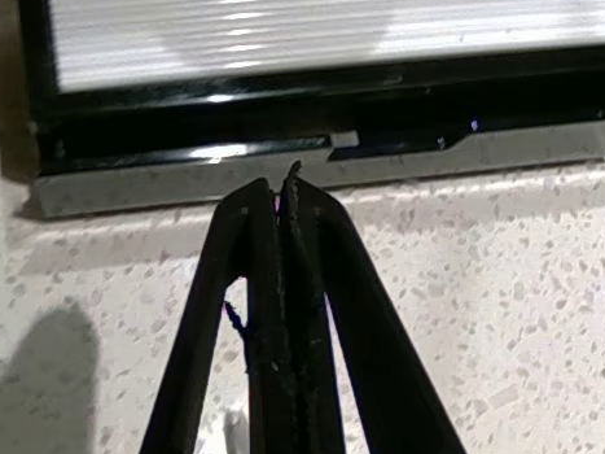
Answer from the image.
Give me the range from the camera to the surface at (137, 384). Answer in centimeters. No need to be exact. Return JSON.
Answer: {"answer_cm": 27}
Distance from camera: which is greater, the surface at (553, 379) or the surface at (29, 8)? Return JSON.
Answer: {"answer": "surface at (553, 379)"}
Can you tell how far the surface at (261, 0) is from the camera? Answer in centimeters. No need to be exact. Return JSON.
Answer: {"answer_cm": 25}
